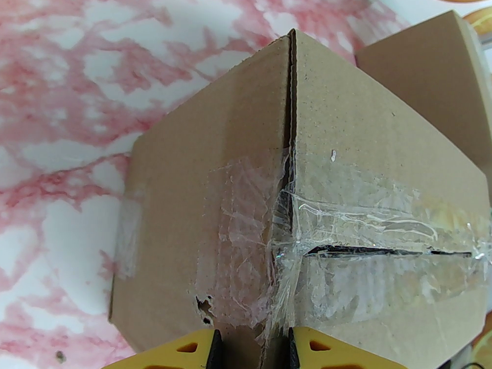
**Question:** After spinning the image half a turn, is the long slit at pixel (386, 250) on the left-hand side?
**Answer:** Yes

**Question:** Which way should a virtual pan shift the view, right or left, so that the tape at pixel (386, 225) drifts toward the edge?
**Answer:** Left

